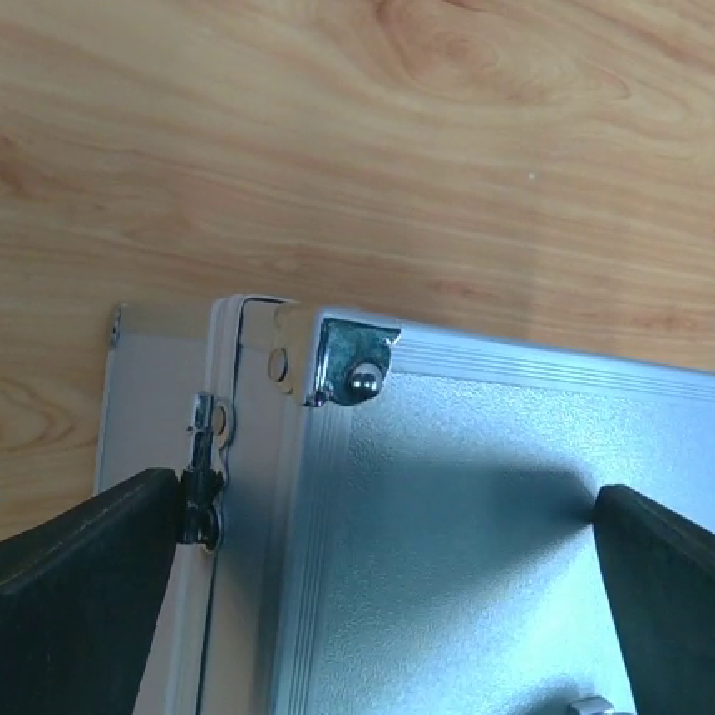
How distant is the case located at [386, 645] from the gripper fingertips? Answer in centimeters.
3.2 cm.
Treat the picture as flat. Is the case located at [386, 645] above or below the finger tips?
Below.
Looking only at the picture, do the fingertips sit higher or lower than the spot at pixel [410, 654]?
Higher.
